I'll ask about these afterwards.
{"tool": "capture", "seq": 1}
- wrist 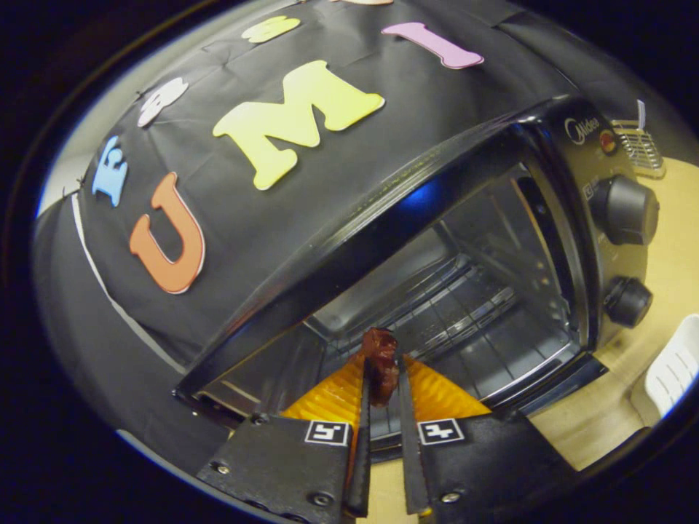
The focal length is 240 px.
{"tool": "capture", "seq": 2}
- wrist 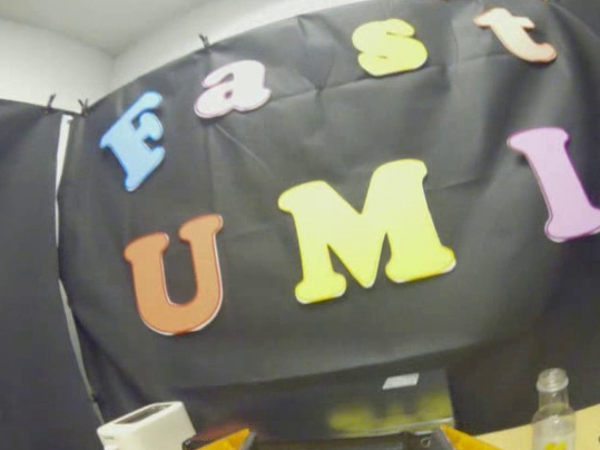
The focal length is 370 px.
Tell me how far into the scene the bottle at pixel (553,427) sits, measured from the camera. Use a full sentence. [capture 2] The distance from the camera to the bottle at pixel (553,427) is 28.5 centimetres.
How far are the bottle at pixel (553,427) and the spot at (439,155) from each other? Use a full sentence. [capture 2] The 3D distance between the bottle at pixel (553,427) and the spot at (439,155) comes to 66.3 centimetres.
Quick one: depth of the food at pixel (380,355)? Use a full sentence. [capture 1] The camera sees the food at pixel (380,355) at a depth of 12.4 centimetres.
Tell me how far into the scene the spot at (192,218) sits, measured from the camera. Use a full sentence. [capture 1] The camera is separated from the spot at (192,218) by 48.5 centimetres.
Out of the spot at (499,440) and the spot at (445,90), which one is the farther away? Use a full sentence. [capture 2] Measured from the camera, the farther of the spot at (499,440) and the spot at (445,90) is the spot at (445,90).
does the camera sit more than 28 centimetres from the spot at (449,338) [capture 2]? Yes
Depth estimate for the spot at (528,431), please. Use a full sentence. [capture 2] Measured from the camera, the spot at (528,431) is 46.5 centimetres away.
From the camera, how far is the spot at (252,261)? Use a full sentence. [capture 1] The photo places the spot at (252,261) at a depth of 50.7 centimetres.
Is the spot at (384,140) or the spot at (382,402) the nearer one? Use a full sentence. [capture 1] Comparing the spot at (384,140) and the spot at (382,402), the smaller distance from the camera belongs to the spot at (382,402).
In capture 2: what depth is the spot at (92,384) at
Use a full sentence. The spot at (92,384) lies at roughly 91.0 centimetres from the camera.
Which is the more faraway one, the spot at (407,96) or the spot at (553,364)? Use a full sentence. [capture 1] For the spot at (407,96) versus the spot at (553,364), the deeper object is the spot at (407,96).
